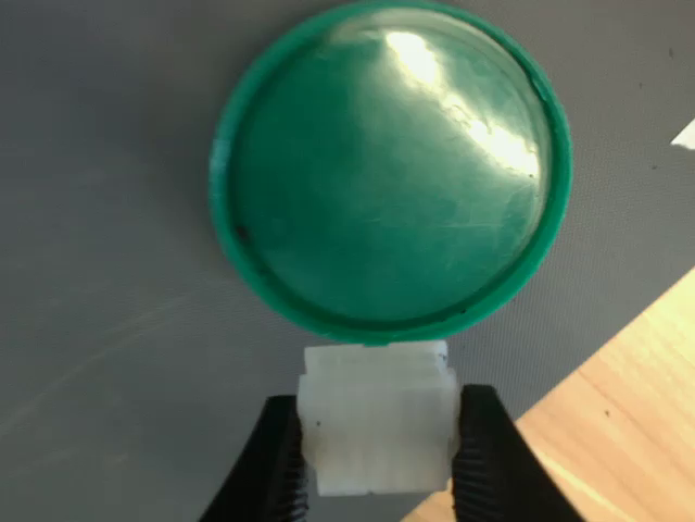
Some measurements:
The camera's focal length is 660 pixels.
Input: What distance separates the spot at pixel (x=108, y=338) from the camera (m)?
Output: 0.174 meters
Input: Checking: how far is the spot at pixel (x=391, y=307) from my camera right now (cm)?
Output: 17.3 centimeters
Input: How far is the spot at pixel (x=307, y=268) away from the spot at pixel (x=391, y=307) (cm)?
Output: 2.5 centimeters
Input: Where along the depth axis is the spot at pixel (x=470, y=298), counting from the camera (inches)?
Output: 6.9 inches
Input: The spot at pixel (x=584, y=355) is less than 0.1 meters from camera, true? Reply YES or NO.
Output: NO
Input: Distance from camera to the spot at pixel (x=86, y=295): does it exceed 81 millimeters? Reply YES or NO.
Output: YES
